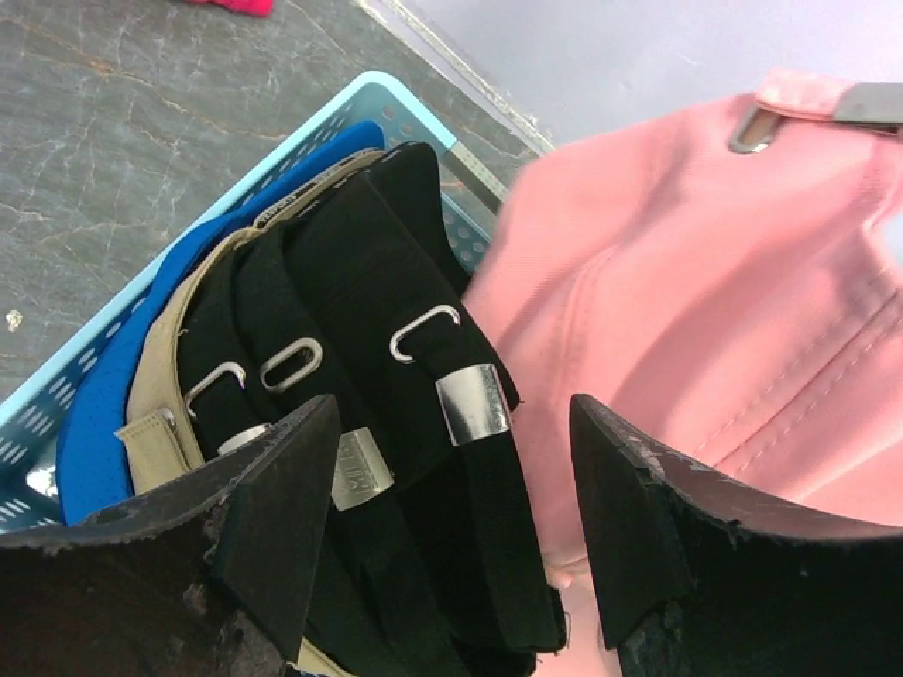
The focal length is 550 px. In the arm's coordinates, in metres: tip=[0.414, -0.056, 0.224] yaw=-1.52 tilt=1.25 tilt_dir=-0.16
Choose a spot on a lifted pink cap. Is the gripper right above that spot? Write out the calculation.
Lifted pink cap: pixel (706, 282)
Spot straight below the gripper: (395, 425)
Offset right in the picture ≈ 0.062 m
Offset up in the picture ≈ 0.036 m
Picture right, in the arm's axes = (cos(yaw), sin(yaw)) = (cos(-1.52), sin(-1.52)) = (0.051, -0.999)
Picture up, in the arm's axes = (-sin(yaw), cos(yaw)) = (0.999, 0.051)
Move = offset right · picture right + offset up · picture up = 0.062 · (0.051, -0.999) + 0.036 · (0.999, 0.051) = (0.039, -0.060) m
Goal = tip + move = (0.414, -0.056) + (0.039, -0.060) = (0.453, -0.116) m
Distance to move = √(0.039² + (-0.060)²) = 0.072 m
Lined up (within 0.02 m)? 0.072 ≥ 0.02, so no
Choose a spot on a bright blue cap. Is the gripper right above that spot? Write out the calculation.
Bright blue cap: pixel (124, 370)
Spot straight below the gripper: (395, 425)
Offset right in the picture ≈ -0.076 m
Offset up in the picture ≈ 0.019 m
Picture right, in the arm's axes = (cos(yaw), sin(yaw)) = (cos(-1.52), sin(-1.52)) = (0.051, -0.999)
Picture up, in the arm's axes = (-sin(yaw), cos(yaw)) = (0.999, 0.051)
Move = offset right · picture right + offset up · picture up = -0.076 · (0.051, -0.999) + 0.019 · (0.999, 0.051) = (0.015, 0.077) m
Goal = tip + move = (0.414, -0.056) + (0.015, 0.077) = (0.429, 0.021) m
Distance to move = √(0.015² + 0.077²) = 0.078 m
Lined up (within 0.02 m)? 0.078 ≥ 0.02, so no
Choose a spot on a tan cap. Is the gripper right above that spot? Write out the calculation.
Tan cap: pixel (153, 412)
Spot straight below the gripper: (395, 425)
Offset right in the picture ≈ -0.067 m
Offset up in the picture ≈ 0.003 m
Picture right, in the arm's axes = (cos(yaw), sin(yaw)) = (cos(-1.52), sin(-1.52)) = (0.051, -0.999)
Picture up, in the arm's axes = (-sin(yaw), cos(yaw)) = (0.999, 0.051)
Move = offset right · picture right + offset up · picture up = -0.067 · (0.051, -0.999) + 0.003 · (0.999, 0.051) = (0.000, 0.067) m
Goal = tip + move = (0.414, -0.056) + (0.000, 0.067) = (0.414, 0.011) m
Distance to move = √(0.000² + 0.067²) = 0.067 m
Lined up (within 0.02 m)? 0.067 ≥ 0.02, so no
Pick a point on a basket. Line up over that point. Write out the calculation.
Basket: pixel (353, 102)
Spot straight below the gripper: (395, 425)
Offset right in the picture ≈ 0.010 m, ignoring height (the point only appears left of the landing spot because of the viewpoint)
Offset up in the picture ≈ 0.198 m
Picture right, in the arm's axes = (cos(yaw), sin(yaw)) = (cos(-1.52), sin(-1.52)) = (0.051, -0.999)
Picture up, in the arm's axes = (-sin(yaw), cos(yaw)) = (0.999, 0.051)
Move = offset right · picture right + offset up · picture up = 0.010 · (0.051, -0.999) + 0.198 · (0.999, 0.051) = (0.198, 0.000) m
Goal = tip + move = (0.414, -0.056) + (0.198, 0.000) = (0.612, -0.056) m
Distance to move = √(0.198² + 0.000²) = 0.198 m
Lined up before the move (within 0.02 m)? 0.198 ≥ 0.02, so no
